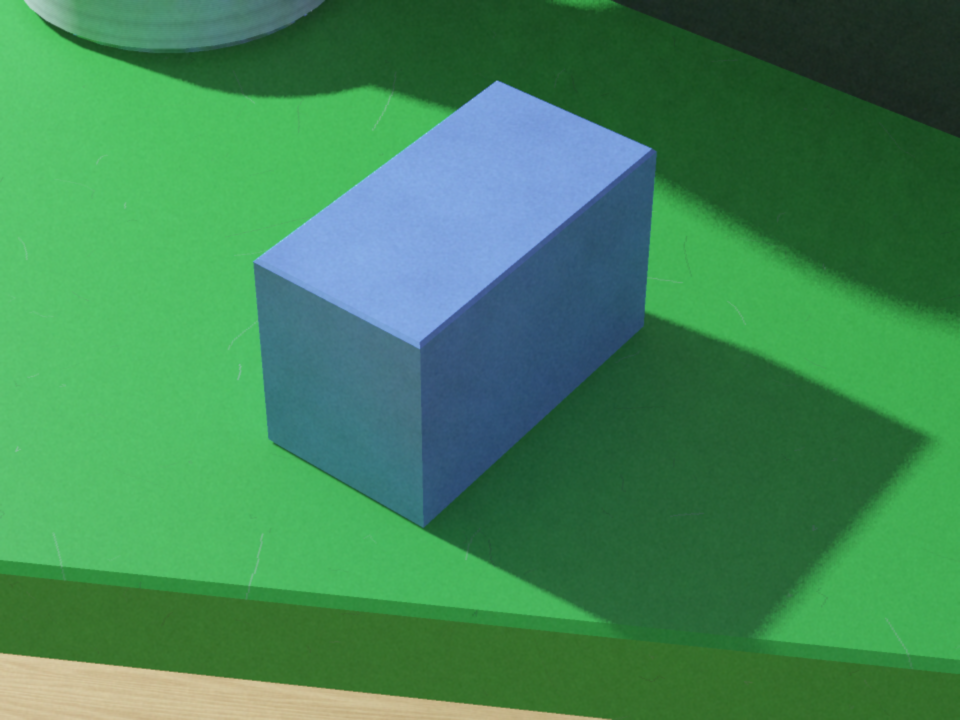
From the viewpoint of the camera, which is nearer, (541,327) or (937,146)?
(541,327)

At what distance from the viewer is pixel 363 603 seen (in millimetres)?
431

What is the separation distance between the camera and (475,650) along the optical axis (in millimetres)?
435

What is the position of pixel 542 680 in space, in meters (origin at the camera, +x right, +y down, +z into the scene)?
(0.013, 0.066, 0.438)

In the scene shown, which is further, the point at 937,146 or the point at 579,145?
the point at 937,146

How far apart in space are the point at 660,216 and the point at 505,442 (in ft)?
0.31

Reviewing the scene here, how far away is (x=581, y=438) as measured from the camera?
1.530 feet

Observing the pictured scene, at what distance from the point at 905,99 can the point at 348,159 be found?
5.78 inches

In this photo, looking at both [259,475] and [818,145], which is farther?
[818,145]

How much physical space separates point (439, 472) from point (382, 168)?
0.220 ft

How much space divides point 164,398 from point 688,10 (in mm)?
198

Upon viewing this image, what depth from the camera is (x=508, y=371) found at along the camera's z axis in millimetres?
446

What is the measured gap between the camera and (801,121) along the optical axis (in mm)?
556

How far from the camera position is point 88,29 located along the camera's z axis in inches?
22.61

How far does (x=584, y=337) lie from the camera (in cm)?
47.0

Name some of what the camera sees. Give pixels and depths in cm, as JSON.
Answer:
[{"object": "block", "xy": [454, 298], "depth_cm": 42.1}]

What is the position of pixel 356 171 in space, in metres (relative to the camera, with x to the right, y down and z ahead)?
(-0.031, -0.048, 0.539)

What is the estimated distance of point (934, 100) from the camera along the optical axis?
1.803ft
